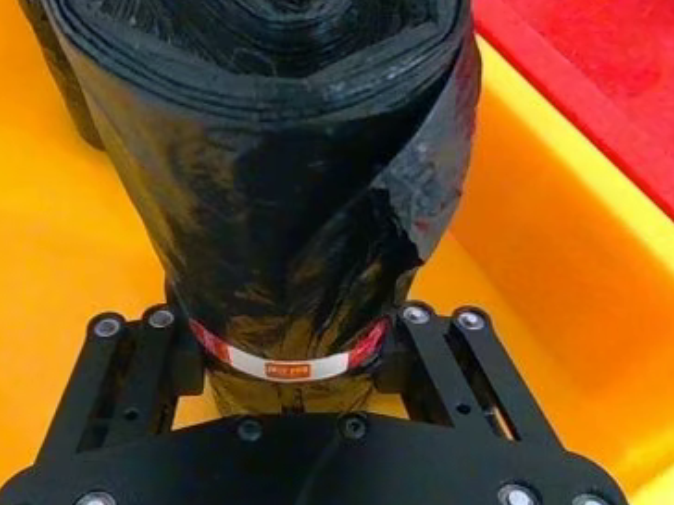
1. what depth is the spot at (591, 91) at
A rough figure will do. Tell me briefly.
About 191 millimeters.
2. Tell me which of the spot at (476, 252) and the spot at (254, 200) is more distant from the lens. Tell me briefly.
The spot at (476, 252) is further.
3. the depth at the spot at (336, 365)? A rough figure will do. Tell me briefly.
Looks like 141 millimeters.
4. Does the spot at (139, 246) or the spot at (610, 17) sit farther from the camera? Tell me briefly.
The spot at (610, 17).
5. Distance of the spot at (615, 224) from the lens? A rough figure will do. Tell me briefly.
Looks like 172 millimeters.
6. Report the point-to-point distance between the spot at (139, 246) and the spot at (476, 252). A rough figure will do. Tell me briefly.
The distance is about 108 millimeters.
